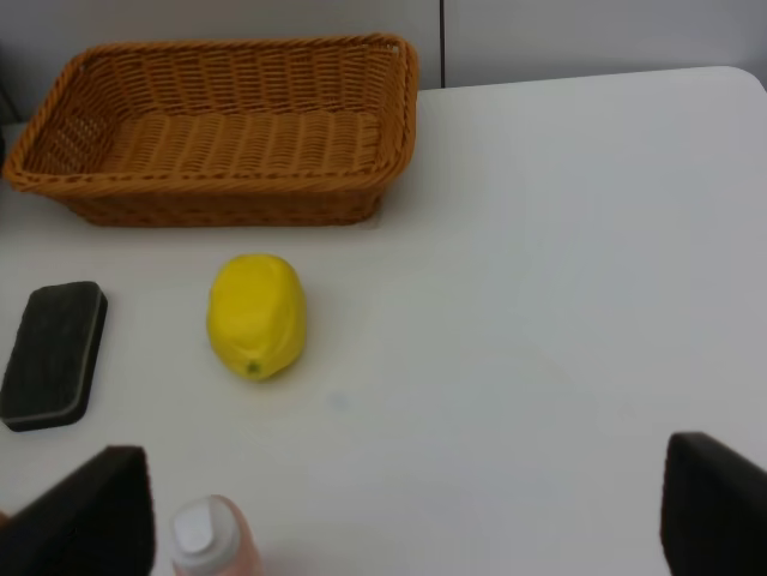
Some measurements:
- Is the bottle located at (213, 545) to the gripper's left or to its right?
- Left
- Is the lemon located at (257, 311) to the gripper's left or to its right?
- Left
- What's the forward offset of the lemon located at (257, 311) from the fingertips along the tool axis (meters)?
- About 0.289 m
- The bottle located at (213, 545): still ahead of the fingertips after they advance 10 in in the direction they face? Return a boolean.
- False
